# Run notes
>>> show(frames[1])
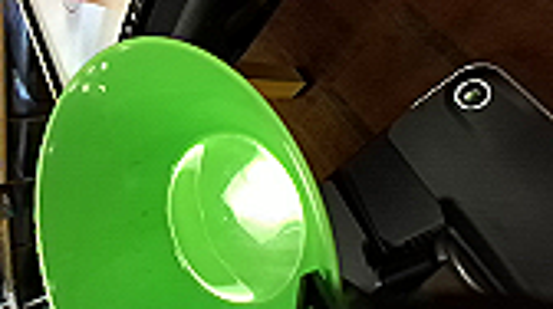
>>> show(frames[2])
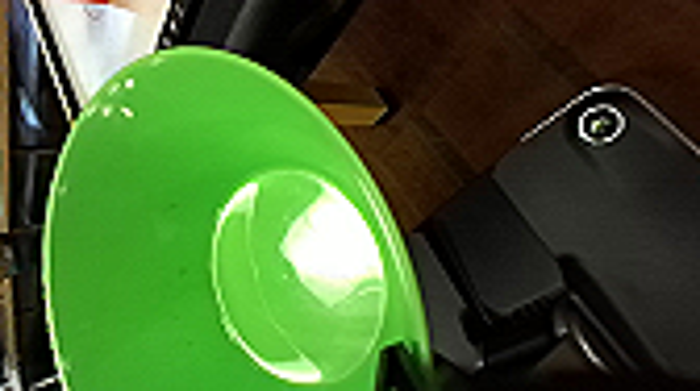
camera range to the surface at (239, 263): 19 cm
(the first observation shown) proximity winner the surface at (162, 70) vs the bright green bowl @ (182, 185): the surface at (162, 70)
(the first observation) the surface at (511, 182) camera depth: 51 cm
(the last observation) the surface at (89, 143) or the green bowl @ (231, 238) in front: the surface at (89, 143)
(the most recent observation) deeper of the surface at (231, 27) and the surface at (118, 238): the surface at (231, 27)
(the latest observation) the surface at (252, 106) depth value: 15 cm
